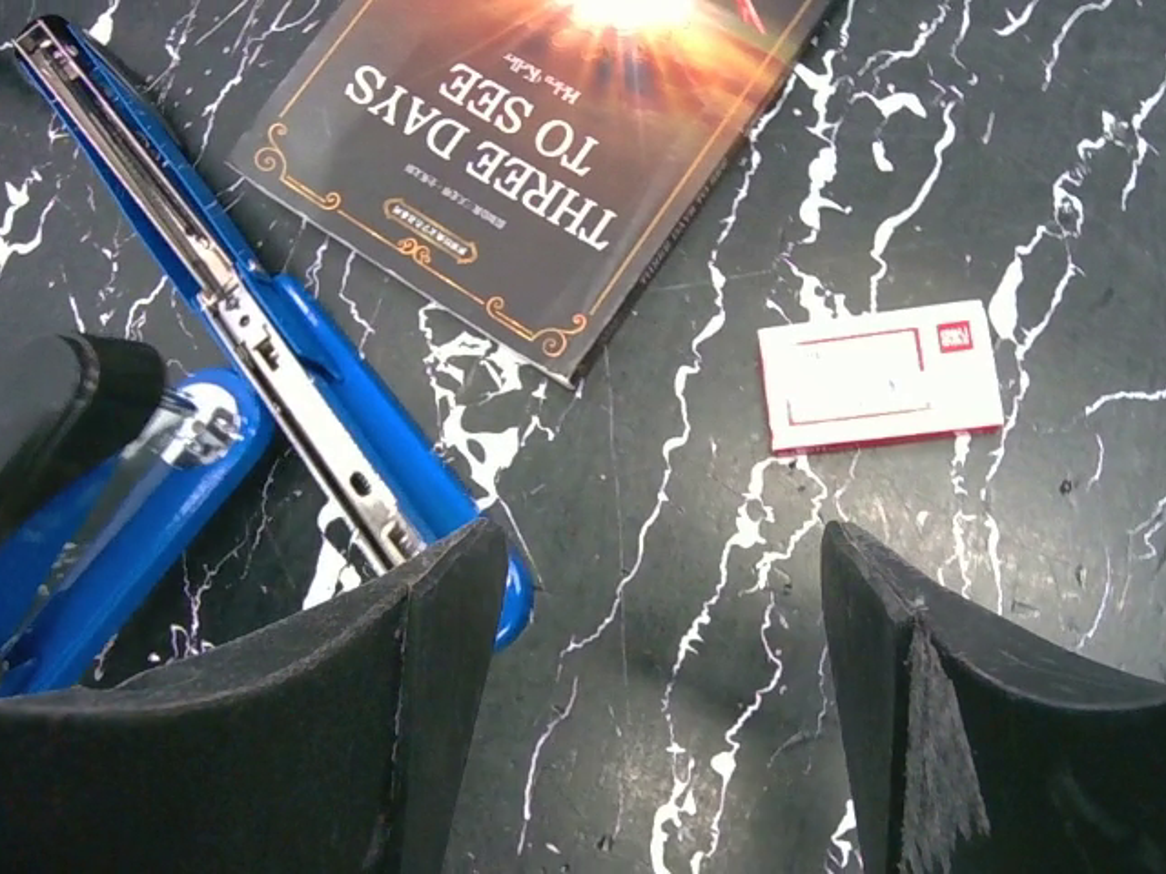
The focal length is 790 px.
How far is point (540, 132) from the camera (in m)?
0.271
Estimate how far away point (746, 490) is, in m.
0.248
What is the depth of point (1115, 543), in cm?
23.1
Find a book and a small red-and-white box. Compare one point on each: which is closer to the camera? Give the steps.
Book: at (496, 137), depth: about 27.2 cm
Small red-and-white box: at (877, 377), depth: about 23.9 cm
Compare the depths: 23.9 < 27.2
Closer to the camera: small red-and-white box
